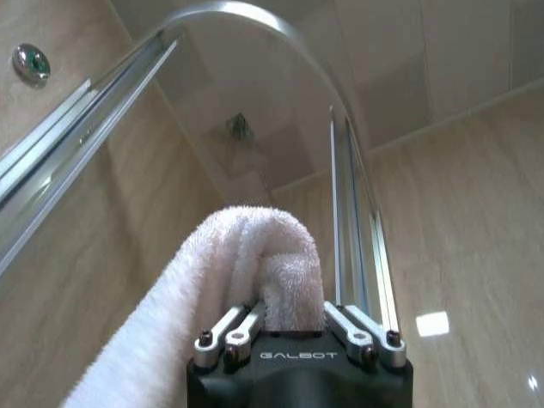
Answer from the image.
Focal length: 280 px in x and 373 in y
How far away does the point at 84,125 sit from the point where this was shot, in m? No need to be exact.
~0.6 m
Compute the depth difference, the point at 386,127 minus the point at 485,127. In m, please. No need to be exact.
~0.2 m
which one is more distant the point at 143,70 or the point at 180,195
the point at 180,195
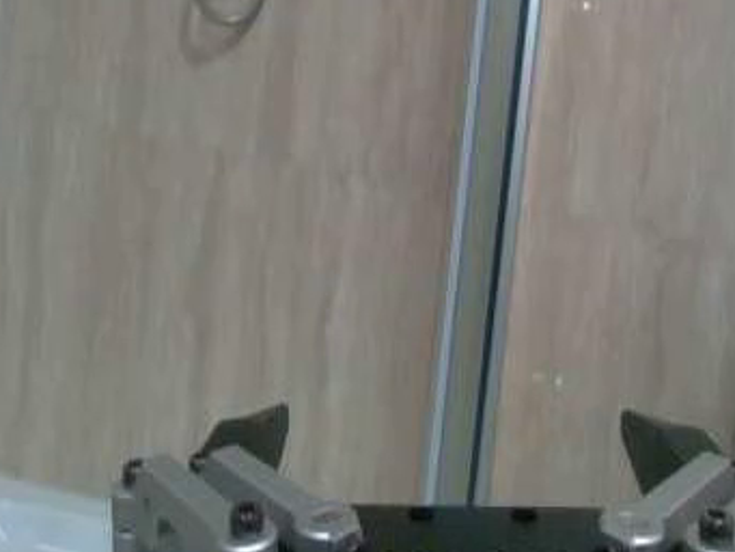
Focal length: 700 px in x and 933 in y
How far away does the point at 313,87 sit from the point where this was shot, in m? No need to be exact.
~1.1 m
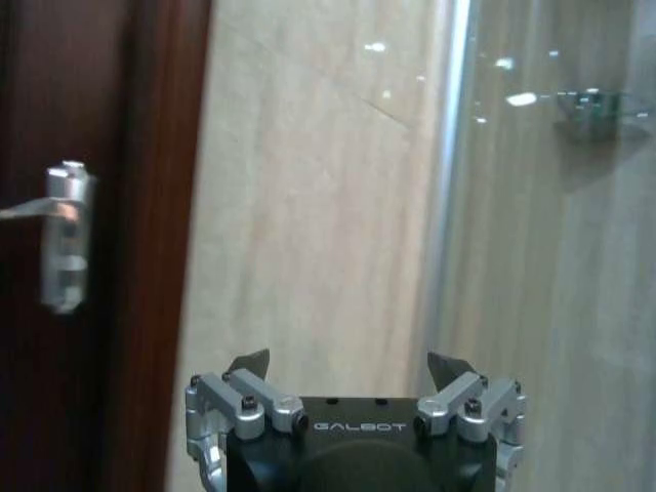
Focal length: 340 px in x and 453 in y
How far away does the point at 66,101 sit from the point where this was shot, in m? No need to be exact.
~0.4 m
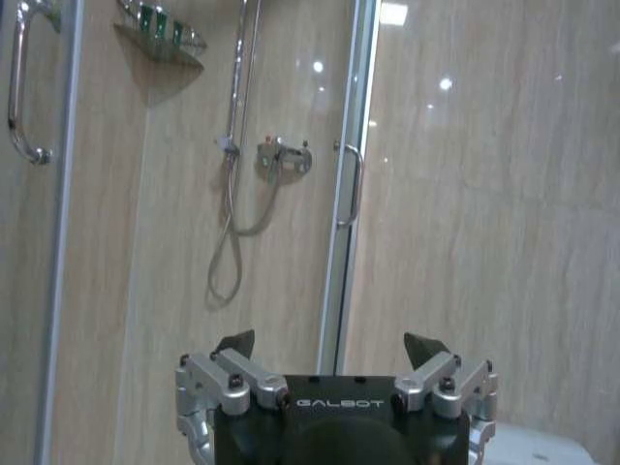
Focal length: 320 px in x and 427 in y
How far away does the point at 350,328 sit from the point where this was shot, in m? No need to be exact.
~1.2 m
